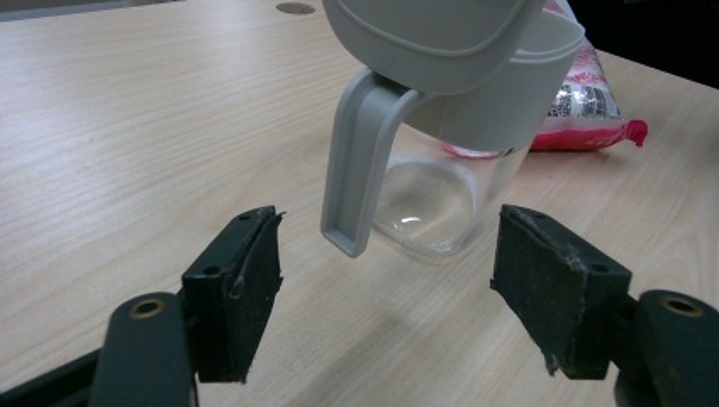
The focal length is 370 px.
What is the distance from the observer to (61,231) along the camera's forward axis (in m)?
0.17

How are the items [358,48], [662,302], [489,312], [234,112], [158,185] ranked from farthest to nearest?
[234,112], [158,185], [489,312], [358,48], [662,302]

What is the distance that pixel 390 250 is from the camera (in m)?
0.19

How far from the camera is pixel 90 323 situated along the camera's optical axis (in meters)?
0.14

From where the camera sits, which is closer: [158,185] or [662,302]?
[662,302]

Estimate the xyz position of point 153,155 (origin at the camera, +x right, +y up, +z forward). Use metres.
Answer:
(-0.125, 0.030, 0.222)

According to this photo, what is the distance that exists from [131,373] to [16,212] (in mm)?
187

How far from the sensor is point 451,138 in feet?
0.45

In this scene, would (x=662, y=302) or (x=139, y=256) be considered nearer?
(x=662, y=302)

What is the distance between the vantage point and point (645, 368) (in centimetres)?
6.1

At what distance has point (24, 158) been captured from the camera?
207 mm

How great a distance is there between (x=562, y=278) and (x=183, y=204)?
0.18 m

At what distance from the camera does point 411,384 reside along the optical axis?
0.460 ft

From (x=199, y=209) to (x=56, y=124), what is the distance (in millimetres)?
128

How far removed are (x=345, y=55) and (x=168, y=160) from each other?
22.1 centimetres

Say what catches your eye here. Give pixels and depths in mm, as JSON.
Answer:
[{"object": "jar", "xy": [441, 128], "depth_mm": 137}]

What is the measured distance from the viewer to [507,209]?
0.10m

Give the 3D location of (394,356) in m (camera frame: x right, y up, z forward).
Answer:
(0.014, -0.061, 0.148)
